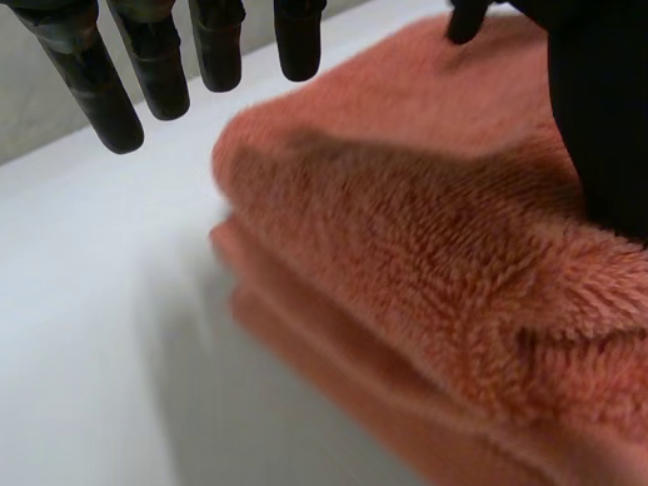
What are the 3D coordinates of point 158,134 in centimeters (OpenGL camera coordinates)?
(-15.3, 9.9, -45.2)

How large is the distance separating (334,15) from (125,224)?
19.21 inches

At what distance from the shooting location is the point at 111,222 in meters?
0.319

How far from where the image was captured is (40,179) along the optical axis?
457 mm

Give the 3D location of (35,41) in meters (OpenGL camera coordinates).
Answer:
(-0.319, 0.223, -0.541)

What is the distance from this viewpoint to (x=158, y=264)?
0.270m

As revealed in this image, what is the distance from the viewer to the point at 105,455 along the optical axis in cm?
19.1

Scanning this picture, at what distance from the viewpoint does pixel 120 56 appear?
1.907 ft

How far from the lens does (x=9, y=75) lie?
543 mm

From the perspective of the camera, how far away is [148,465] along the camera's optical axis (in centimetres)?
18.5

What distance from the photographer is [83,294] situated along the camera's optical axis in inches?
10.37

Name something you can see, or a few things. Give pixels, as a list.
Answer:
- towel [438, 243]

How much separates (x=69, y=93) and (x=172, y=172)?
1.025 feet
